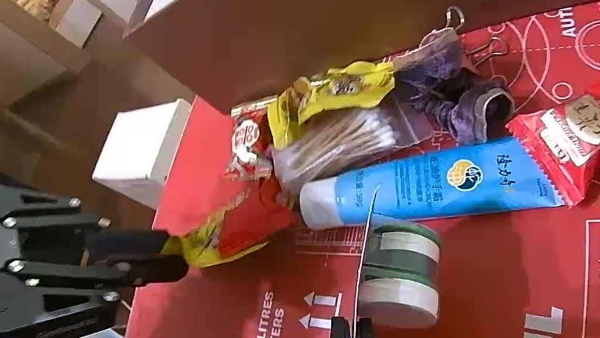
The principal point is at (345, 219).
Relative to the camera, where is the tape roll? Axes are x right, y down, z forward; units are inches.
0.7, 0.7, 5.5
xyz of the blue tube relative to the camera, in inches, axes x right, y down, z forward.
1.5, -0.7, 8.4
